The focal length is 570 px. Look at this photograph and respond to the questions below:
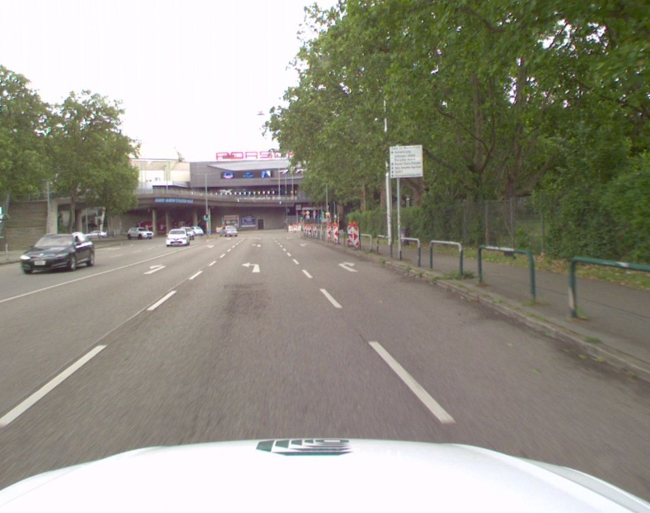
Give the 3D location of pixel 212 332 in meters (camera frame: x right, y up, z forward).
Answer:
(-1.62, -1.05, 8.01)

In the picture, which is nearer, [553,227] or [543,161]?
[553,227]

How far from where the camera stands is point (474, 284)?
42.6 ft

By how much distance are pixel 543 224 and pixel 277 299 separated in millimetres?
10707

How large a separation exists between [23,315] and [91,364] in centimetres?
445

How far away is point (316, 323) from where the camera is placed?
28.7 feet

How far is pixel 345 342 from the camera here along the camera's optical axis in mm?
7411

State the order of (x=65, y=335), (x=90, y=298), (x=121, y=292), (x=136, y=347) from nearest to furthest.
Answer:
1. (x=136, y=347)
2. (x=65, y=335)
3. (x=90, y=298)
4. (x=121, y=292)

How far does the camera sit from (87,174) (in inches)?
2222

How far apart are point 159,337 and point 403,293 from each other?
20.6ft

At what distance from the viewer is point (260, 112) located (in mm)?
33302

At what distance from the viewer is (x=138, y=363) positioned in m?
6.26

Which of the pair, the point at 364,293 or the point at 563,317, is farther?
the point at 364,293

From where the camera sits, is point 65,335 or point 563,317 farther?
point 563,317

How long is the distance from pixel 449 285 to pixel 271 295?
438 centimetres

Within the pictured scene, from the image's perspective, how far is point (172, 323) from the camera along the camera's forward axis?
344 inches

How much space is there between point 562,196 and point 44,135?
55886mm

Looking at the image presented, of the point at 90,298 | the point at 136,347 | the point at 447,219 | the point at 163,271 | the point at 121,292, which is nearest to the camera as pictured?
the point at 136,347

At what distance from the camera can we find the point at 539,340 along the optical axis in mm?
7483

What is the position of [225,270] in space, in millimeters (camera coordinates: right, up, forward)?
(-3404, -436, 18931)

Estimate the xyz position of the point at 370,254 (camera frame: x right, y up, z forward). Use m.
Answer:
(1.99, 0.12, 25.99)

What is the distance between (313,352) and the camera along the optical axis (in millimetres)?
6832

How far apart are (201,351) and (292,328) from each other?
181 cm
